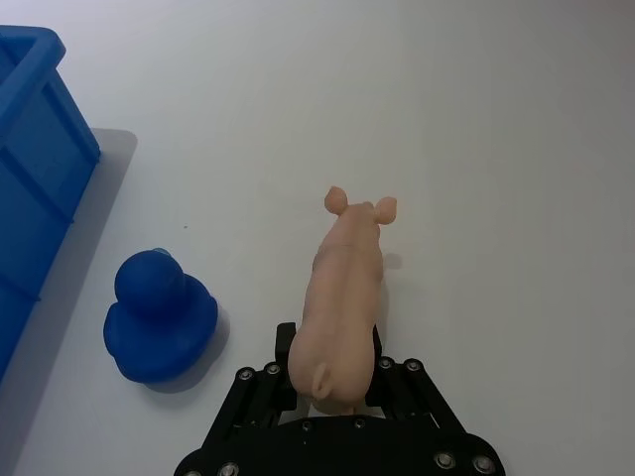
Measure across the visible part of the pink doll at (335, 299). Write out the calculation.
Real span ≈ 3.0 cm
Endpoints: (306, 294), (380, 308)
Span in the image = √((380 - 306)² + (308 - 294)²) = 75 px
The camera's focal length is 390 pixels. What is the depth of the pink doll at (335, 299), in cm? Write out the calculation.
Depth = focal length × real span / span in the image = 390 × 3.0 / 75 = 15.6 cm
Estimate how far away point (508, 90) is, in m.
0.293
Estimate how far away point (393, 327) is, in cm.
18.5
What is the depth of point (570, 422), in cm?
16.2
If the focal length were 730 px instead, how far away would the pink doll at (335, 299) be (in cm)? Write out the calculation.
Depth = focal length × real span / span in the image = 730 × 3.0 / 75 = 29.2 cm
